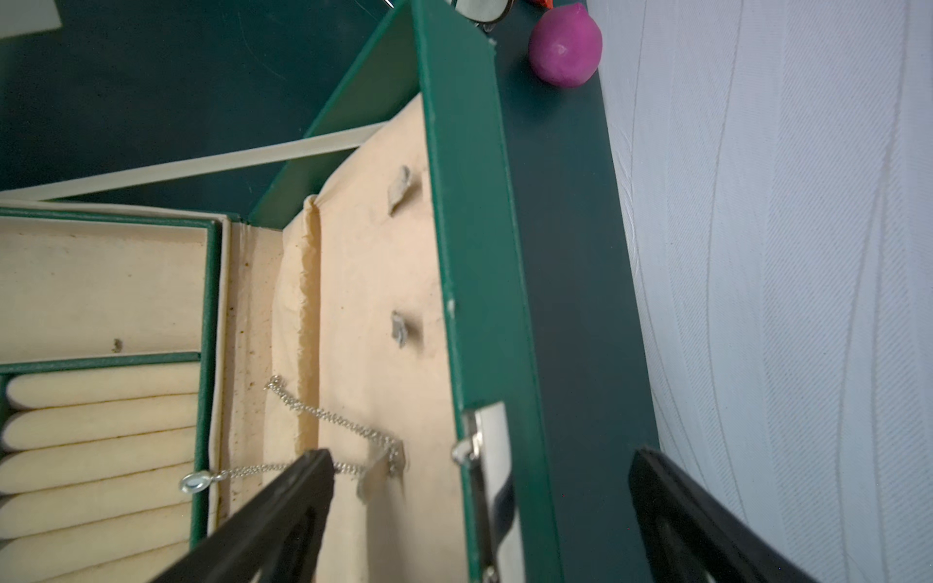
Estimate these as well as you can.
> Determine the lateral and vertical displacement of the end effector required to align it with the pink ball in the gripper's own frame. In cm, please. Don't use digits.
right: nine centimetres, up: fifteen centimetres
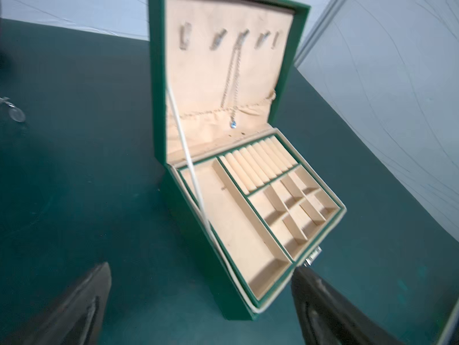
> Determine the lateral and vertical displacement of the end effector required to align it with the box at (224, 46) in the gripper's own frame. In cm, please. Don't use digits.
right: three centimetres, up: ten centimetres
